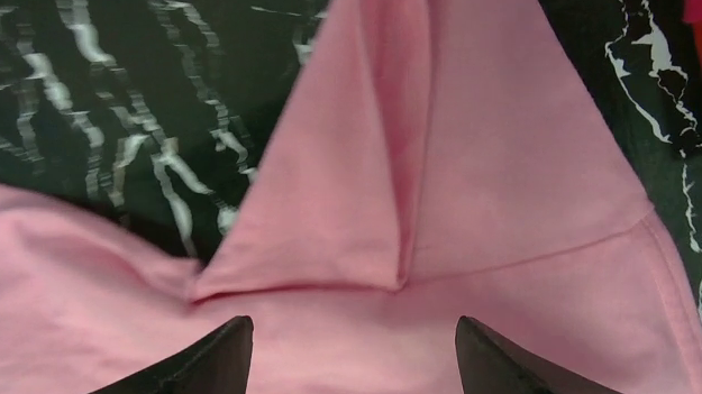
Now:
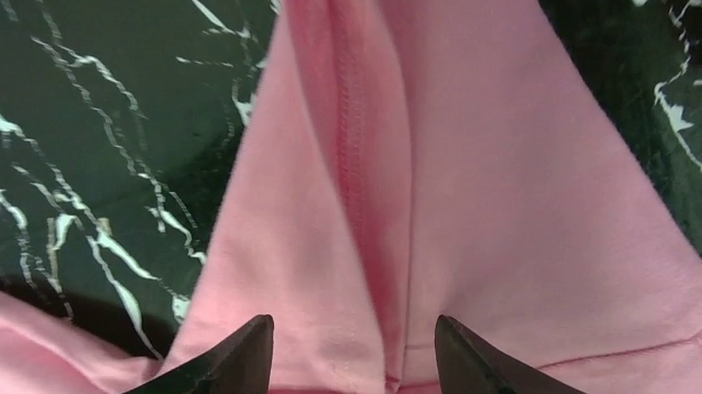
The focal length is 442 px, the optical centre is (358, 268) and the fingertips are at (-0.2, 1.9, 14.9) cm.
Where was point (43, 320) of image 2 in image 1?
[107, 227]
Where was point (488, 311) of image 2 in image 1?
[480, 217]
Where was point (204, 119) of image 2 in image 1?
[268, 57]
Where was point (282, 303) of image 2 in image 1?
[316, 208]
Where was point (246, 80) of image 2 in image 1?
[306, 27]
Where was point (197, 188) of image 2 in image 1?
[255, 113]
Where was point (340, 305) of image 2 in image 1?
[364, 208]
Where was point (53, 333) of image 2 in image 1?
[114, 238]
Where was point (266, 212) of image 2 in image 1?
[313, 130]
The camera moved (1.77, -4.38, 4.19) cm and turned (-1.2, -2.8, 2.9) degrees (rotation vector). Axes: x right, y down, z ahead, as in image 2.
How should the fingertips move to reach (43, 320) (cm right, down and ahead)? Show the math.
Same point in image 1: (107, 227)
Lens distortion: small
Corrected for the turn = (107, 227) rotated by (1.2, 2.8, -2.9) degrees = (132, 231)
Shift in x = 132 − 43 = 89 px
Pixels from centre = 132 − 358 = -226 px
Depth = (focal length × move right − pixels from centre × move ahead) / shift = (442 × 1.77 − (-226) × 4.19) / 89 = (782.34 − (-946.94)) / 89 = 1729.28 / 89 = 19.4 cm
Right of the camera ≈ -14.1 cm
Down from the camera ≈ 2.3 cm
Offset = (right, down, depth) − fingertips = (-14.1, 2.3, 19.4) − (-0.2, 1.9, 14.9) = (-13.9, 0.4, 4.5) cm
Is that point where the fingertips would close? no
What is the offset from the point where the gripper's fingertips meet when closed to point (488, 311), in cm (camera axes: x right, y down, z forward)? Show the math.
Same point in image 1: (480, 217)
Lens distortion: small
Corrected for the turn = (480, 217) rotated by (1.2, 2.8, -2.9) degrees = (501, 200)
Shift in y = 200 − 311 = -111 px
Pixels from centre = 200 − 268 = -68 px
Depth = (focal length × move down − pixels from centre × move ahead) / shift = (442 × (-4.38) − (-68) × 4.19) / (-111) = (-1935.96 − (-284.92)) / (-111) = -1651.04 / (-111) = 14.9 cm
Right of the camera = (x − centre x) × depth / focal length = (488 − 358) × 14.9 / 442 = 4.4 cm
Down from the camera = (y − centre y) × depth / focal length = (311 − 268) × 14.9 / 442 = 1.4 cm
Offset = (right, down, depth) − fingertips = (4.4, 1.4, 14.9) − (-0.2, 1.9, 14.9) = (4.6, -0.5, 0.0) cm
Is that point where the fingertips would close? maybe
